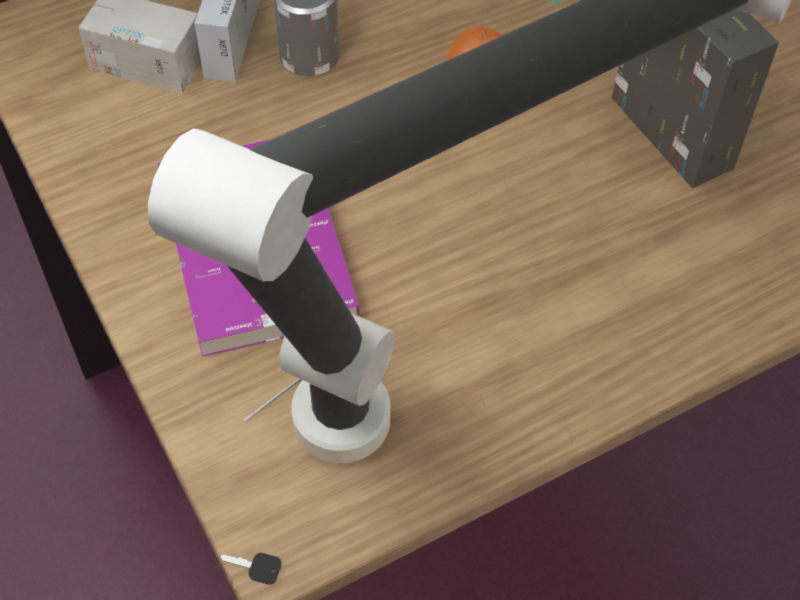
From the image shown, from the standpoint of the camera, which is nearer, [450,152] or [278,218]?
[278,218]

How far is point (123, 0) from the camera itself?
1.501m

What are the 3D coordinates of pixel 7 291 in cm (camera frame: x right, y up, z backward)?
(-75.9, 1.6, -242.3)

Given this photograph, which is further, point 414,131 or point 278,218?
point 414,131

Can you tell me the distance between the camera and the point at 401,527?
3.937 feet

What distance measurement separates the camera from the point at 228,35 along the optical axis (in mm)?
1460

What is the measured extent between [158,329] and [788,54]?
84.5cm

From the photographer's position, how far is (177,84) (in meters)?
1.500

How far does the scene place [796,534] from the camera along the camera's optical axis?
2.155 meters

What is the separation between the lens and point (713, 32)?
1293 mm

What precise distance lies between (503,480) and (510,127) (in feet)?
1.515

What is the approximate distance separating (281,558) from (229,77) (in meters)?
0.621

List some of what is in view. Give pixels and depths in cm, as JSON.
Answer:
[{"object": "key", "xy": [259, 567], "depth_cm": 117.2}]

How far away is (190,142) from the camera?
2.587ft

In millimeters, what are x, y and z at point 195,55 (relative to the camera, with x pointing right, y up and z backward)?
(-248, 296, -1517)

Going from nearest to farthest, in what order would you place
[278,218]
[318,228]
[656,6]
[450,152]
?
1. [278,218]
2. [656,6]
3. [318,228]
4. [450,152]

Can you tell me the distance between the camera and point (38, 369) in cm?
232.6

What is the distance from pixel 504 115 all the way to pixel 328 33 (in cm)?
64.2
